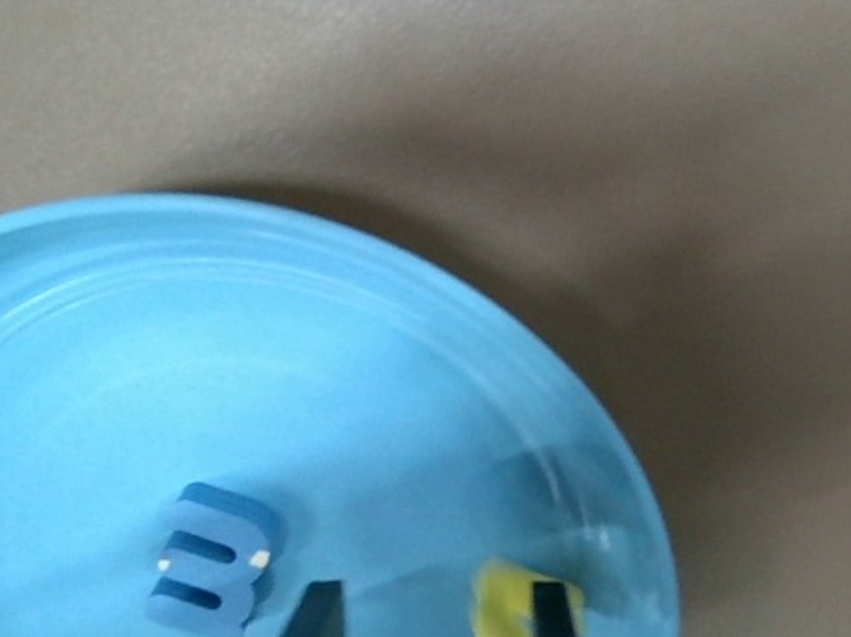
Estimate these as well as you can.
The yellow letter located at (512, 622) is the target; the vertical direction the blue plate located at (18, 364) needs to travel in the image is down.
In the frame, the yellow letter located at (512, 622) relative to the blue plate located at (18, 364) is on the right.
